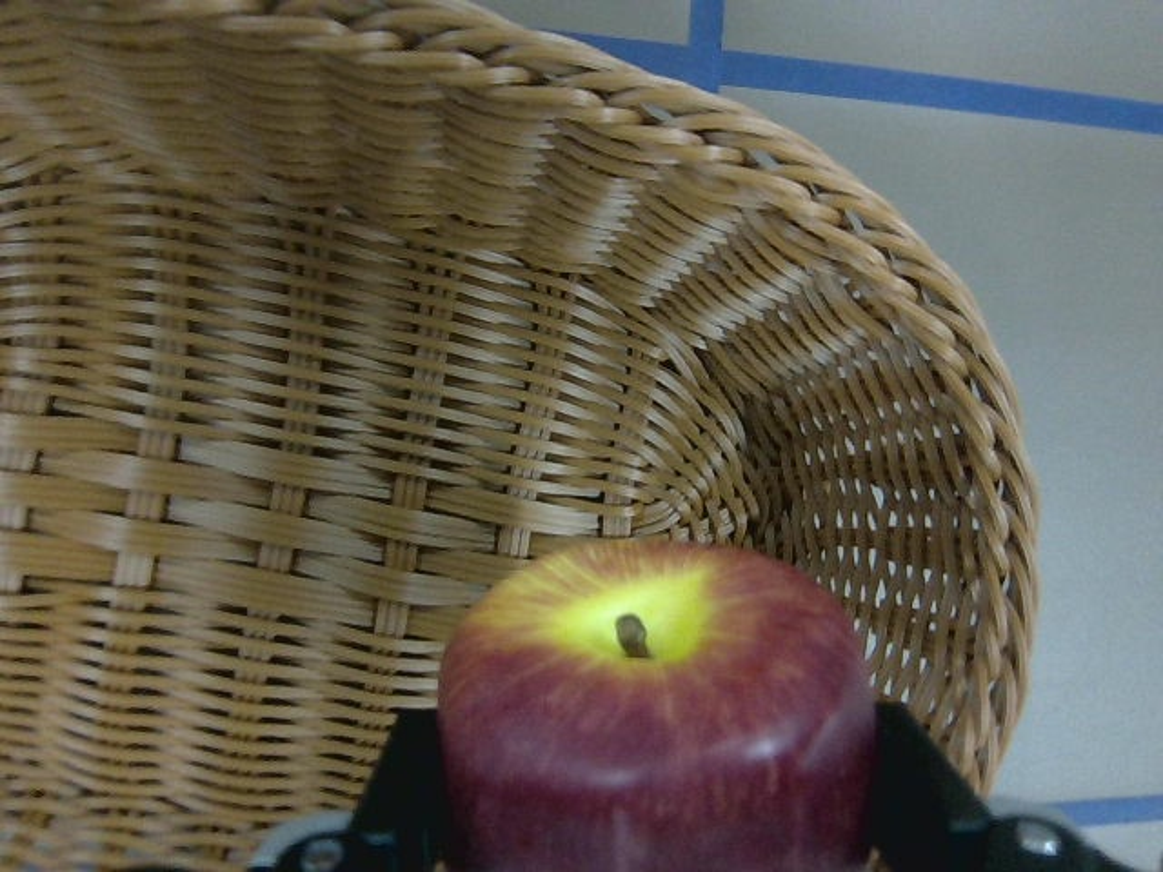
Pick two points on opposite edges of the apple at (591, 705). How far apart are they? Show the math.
True size ≈ 7.0 cm
Endpoints: (438, 705), (873, 705)
Size in pixels = 873 - 438 = 435 px
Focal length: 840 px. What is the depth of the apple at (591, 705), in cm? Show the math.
Depth = focal length × true size / size in pixels = 840 × 7.0 / 435 = 13.5 cm
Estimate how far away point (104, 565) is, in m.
0.218
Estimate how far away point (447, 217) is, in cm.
21.8
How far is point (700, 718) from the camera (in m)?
0.122
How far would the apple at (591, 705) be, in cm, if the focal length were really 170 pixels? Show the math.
Depth = focal length × true size / size in pixels = 170 × 7.0 / 435 = 2.7 cm
